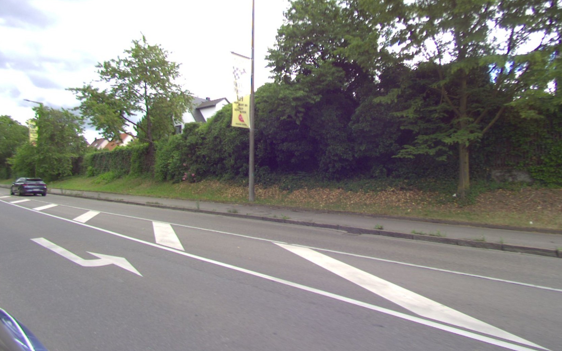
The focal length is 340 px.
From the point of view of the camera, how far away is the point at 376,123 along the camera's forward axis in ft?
46.0

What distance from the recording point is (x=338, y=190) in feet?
53.6

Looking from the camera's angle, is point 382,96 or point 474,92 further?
point 382,96

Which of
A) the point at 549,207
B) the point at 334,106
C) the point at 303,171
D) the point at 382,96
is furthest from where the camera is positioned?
the point at 303,171

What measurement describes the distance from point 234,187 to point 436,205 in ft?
38.7

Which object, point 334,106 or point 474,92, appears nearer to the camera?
point 474,92

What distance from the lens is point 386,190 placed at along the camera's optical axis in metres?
14.8

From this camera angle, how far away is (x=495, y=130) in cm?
1299

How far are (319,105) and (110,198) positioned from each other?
16.2 m

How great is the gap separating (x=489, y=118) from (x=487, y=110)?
1241mm

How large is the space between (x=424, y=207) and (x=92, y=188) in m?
32.9

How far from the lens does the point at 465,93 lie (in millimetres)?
12280

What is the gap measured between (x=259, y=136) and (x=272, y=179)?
8.23 ft

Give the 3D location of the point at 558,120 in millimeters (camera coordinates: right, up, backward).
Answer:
(9908, 1898, -11715)

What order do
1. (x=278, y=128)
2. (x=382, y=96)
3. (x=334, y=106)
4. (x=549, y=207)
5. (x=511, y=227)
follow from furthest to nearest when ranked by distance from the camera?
(x=278, y=128)
(x=334, y=106)
(x=382, y=96)
(x=549, y=207)
(x=511, y=227)

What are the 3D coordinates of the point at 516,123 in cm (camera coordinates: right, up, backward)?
(904, 192, -1263)

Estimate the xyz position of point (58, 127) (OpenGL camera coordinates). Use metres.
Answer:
(-28.26, 5.93, -44.02)

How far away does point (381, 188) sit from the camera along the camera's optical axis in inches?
589

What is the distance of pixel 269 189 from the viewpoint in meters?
18.8

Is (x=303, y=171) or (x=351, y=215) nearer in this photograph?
(x=351, y=215)

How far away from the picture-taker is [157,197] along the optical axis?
2324 centimetres

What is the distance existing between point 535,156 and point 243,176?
14.3m

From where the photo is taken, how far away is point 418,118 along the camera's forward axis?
1310 cm
